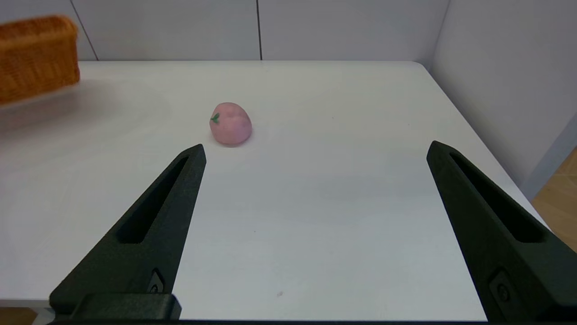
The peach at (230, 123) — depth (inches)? around 16.0 in
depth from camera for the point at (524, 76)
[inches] around 15.3 in
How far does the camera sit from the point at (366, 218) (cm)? around 31.9 cm
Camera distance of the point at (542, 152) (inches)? around 14.1 in
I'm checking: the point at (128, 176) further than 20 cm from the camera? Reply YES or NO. YES
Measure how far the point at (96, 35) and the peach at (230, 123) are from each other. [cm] around 49.4 cm
